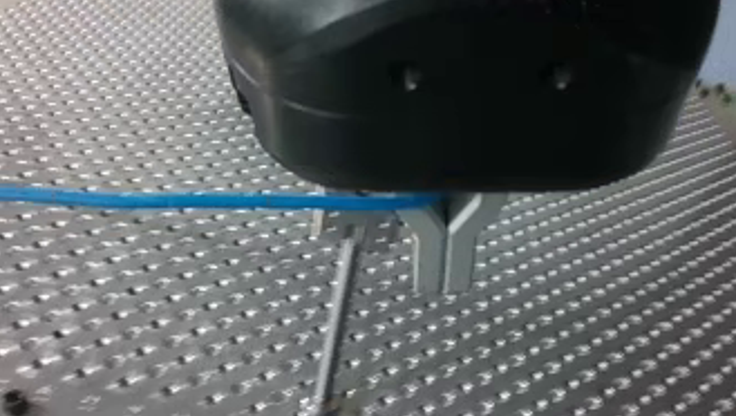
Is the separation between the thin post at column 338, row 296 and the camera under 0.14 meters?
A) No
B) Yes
A) No

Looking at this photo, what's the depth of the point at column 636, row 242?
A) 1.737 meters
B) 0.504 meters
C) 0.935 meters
B) 0.504 meters

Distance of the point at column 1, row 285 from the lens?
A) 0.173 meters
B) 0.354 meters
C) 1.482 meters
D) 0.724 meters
B) 0.354 meters

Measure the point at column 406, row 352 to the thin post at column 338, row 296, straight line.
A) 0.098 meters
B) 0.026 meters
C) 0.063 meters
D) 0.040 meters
A) 0.098 meters

